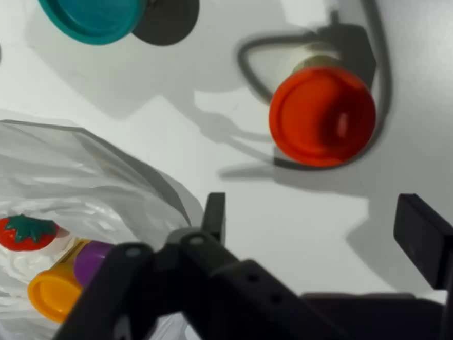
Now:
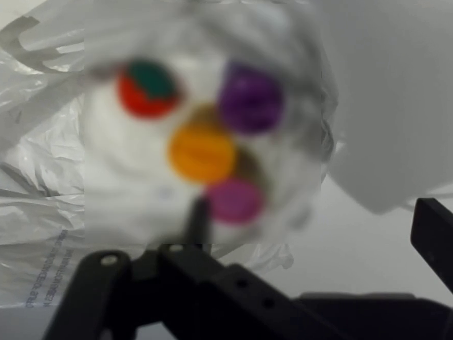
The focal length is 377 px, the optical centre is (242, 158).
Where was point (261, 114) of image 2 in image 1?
hidden
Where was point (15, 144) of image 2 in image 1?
out of view
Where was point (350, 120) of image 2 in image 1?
hidden
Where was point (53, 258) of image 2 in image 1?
out of view
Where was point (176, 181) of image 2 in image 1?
hidden
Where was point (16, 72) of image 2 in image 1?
out of view
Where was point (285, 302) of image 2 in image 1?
on the gripper
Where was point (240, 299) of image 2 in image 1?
on the gripper
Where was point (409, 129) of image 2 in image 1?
hidden
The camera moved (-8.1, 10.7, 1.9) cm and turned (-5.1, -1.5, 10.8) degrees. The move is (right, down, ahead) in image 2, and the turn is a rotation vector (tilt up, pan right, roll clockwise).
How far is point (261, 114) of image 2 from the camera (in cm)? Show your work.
Same point in image 1: hidden, so can't triangulate
Depth ≈ 25.4 cm
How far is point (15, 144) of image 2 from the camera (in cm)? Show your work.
Same point in image 1: out of view, so can't triangulate
Depth ≈ 34.3 cm
